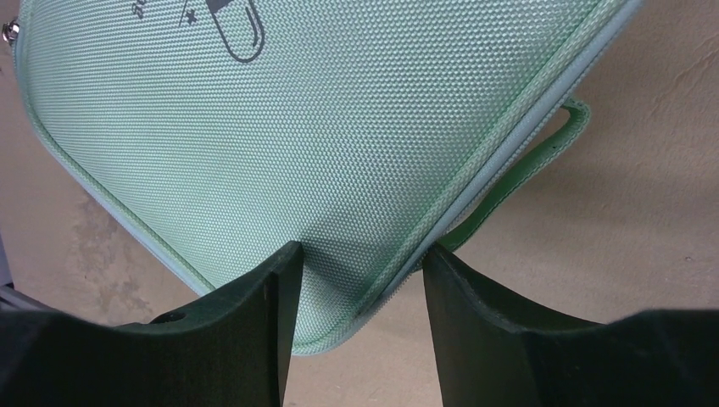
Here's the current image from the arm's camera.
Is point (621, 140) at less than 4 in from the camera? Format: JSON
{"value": false}
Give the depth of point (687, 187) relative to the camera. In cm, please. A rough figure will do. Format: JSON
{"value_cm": 17}
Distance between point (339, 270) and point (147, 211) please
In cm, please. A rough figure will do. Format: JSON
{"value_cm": 11}
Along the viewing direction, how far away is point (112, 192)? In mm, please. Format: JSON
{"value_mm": 189}
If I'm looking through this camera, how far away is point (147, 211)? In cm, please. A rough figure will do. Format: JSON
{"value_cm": 18}
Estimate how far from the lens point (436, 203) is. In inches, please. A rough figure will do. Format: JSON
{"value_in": 5}
